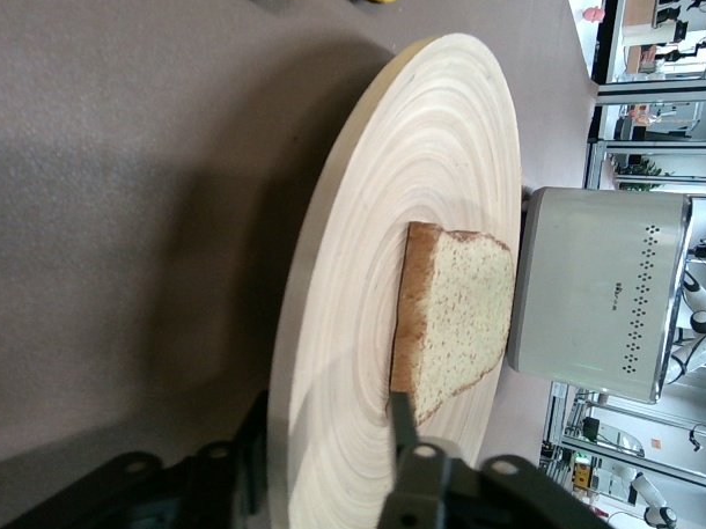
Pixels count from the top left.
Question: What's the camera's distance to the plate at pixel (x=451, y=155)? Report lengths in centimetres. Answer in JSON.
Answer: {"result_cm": 26.1}

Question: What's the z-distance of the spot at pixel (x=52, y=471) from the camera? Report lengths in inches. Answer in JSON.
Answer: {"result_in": 4.6}

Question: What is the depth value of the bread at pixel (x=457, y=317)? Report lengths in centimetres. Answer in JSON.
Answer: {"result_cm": 28.3}

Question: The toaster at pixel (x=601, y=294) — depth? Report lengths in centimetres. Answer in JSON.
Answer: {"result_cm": 50.6}

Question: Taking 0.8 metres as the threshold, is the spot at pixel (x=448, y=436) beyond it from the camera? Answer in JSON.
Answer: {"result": false}

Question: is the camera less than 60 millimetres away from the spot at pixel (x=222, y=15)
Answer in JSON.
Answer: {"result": false}

